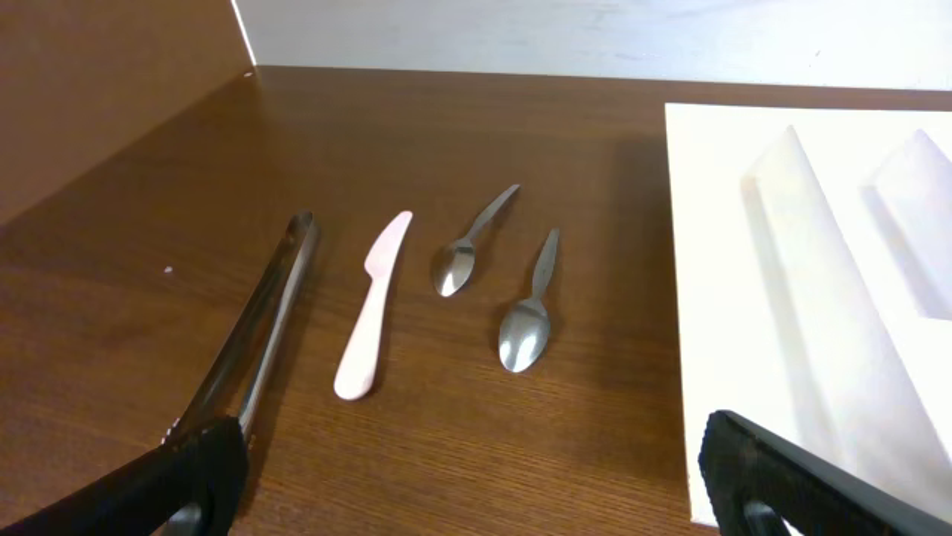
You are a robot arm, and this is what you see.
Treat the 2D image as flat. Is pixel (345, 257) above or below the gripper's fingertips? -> Pixel (345, 257) appears above the gripper's fingertips in the 2D image.
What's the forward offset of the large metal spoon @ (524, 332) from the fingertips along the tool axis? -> Around 15.9 cm to go.
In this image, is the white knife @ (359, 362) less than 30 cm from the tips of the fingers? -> Yes
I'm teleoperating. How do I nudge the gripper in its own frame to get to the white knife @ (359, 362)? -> You'd move 6.7 cm left, 9.7 cm down and 15.4 cm forward.
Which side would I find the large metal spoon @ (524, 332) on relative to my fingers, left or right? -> The large metal spoon @ (524, 332)? right.
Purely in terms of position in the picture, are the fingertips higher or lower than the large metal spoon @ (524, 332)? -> In the picture, the fingertips appear lower than the large metal spoon @ (524, 332).
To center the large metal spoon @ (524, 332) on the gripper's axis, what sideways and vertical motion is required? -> You'd move 2.7 cm right and 8.0 cm down.
